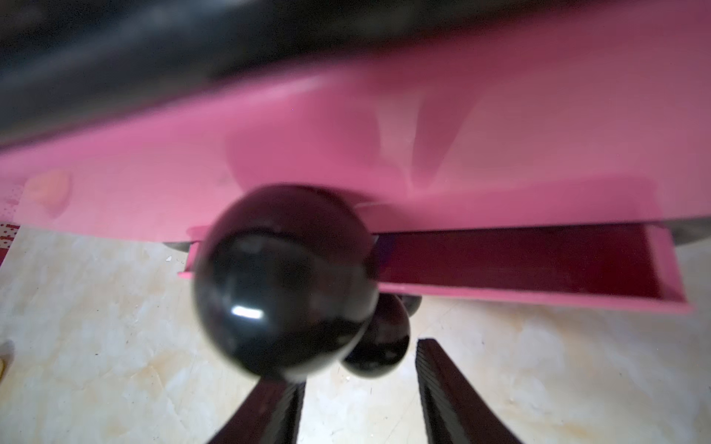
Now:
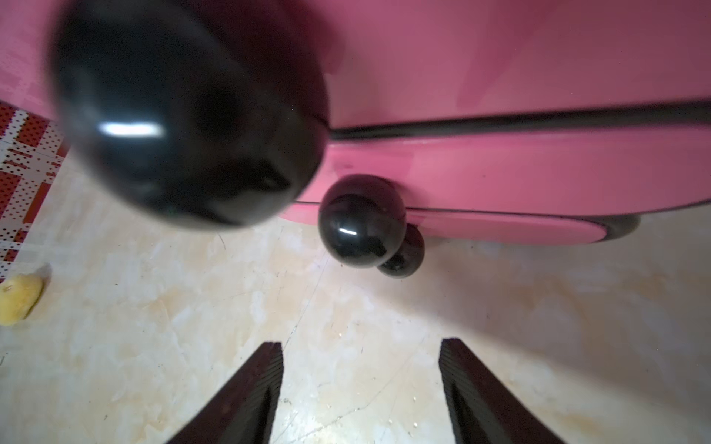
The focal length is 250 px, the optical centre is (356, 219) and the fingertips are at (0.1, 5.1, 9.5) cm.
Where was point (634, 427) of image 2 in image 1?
[617, 428]
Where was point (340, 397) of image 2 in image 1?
[354, 442]
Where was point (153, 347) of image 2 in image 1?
[146, 420]
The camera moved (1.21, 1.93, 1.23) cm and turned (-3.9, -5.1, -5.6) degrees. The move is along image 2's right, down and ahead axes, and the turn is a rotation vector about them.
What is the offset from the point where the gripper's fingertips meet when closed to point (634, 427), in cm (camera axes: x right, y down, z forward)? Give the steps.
In image 1: (617, 428)
Lens distortion: small
With the camera's turn undone = (617, 428) rotated by (3.9, 5.1, 5.6) degrees = (628, 445)
Parallax in y = 445 - 427 = 18 px
Pixels from centre = 445 - 219 = 226 px
Depth = (focal length · move down - pixels from centre · move ahead) / parallax = (250 · 1.93 - 226 · 1.23) / 18 = (482.5 - 277.98) / 18 = 204.52 / 18 = 11.4 cm
Right of the camera ≈ 12.7 cm
Down from the camera ≈ 9.0 cm
Offset = (right, down, depth) - fingertips = (12.7, 9.0, 11.4) - (0.1, 5.1, 9.5) = (12.6, 3.9, 1.9) cm
Between the fingers? no
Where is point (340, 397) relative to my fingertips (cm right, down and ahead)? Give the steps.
In image 1: (354, 442)
Lens distortion: small, but non-square pixels can throw off triangulation
Depth ≈ 16.8 cm
Right of the camera ≈ -1.1 cm
Down from the camera ≈ 11.3 cm
Offset = (right, down, depth) - fingertips = (-1.1, 11.3, 16.8) - (0.1, 5.1, 9.5) = (-1.2, 6.2, 7.3) cm
Between the fingers? no
